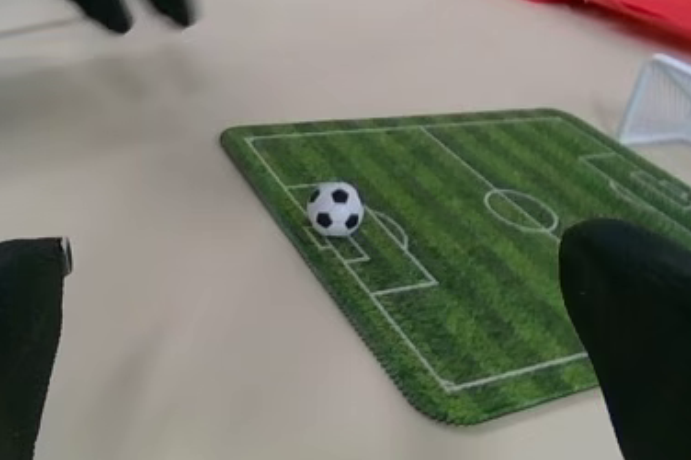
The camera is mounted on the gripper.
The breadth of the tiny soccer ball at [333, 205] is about 2.2 centimeters.
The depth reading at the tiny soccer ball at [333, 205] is 28.8 centimeters.
